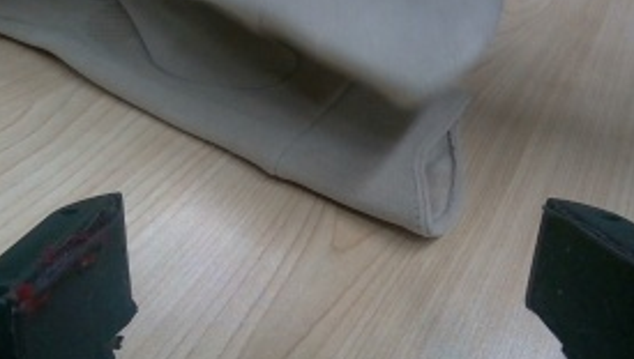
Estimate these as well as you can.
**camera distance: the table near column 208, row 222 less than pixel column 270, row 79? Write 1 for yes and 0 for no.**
1

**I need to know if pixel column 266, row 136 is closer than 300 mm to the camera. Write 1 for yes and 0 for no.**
1

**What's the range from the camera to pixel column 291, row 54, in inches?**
8.8 in.

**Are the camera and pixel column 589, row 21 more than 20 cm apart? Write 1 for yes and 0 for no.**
1

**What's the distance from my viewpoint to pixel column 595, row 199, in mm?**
192 mm.

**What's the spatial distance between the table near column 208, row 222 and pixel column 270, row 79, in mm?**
80 mm.

